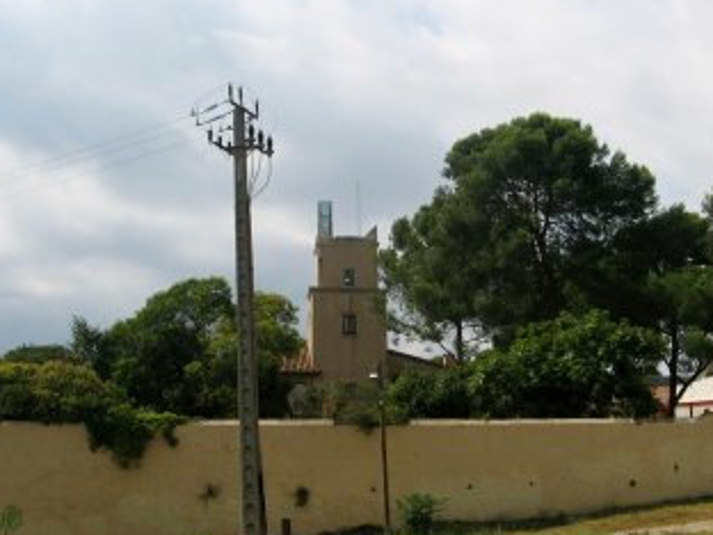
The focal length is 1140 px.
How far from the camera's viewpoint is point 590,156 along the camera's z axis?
35.5 metres

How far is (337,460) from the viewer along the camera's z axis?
22867 mm

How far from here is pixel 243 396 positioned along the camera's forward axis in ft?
63.7

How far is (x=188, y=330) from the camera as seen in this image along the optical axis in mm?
37263

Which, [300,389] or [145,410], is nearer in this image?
[145,410]

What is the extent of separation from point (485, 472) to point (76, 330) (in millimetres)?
21218

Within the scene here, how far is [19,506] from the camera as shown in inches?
827

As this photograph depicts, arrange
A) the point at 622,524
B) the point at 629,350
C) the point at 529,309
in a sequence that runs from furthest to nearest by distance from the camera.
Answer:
the point at 529,309 > the point at 629,350 > the point at 622,524

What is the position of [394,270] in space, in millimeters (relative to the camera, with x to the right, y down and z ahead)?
(1333, 130, 40185)

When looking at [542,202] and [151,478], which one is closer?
[151,478]

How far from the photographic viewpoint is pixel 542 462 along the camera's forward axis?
23237mm

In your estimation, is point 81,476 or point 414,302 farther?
point 414,302

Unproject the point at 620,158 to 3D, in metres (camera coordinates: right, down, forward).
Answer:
(8.32, -3.41, 35.93)

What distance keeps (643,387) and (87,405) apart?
39.8 feet

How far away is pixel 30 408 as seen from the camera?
21.5 meters

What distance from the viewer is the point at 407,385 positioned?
86.9ft

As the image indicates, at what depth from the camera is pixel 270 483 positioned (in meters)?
22.6

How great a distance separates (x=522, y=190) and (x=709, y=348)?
7879 mm

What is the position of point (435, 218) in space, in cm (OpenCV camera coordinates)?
(259, -160, 3752)

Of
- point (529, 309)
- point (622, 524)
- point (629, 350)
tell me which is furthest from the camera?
point (529, 309)

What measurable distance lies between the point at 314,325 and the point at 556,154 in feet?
54.5

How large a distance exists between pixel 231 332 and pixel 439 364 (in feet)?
25.2

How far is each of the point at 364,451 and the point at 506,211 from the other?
1450cm
